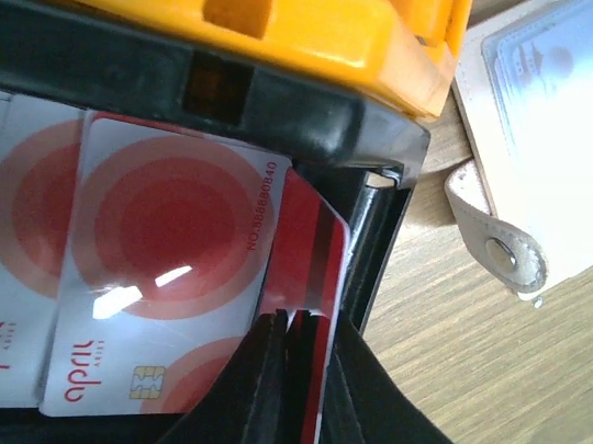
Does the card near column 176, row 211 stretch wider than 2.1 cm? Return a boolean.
True
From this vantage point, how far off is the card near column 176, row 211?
It's roughly 11.3 cm from the lens.
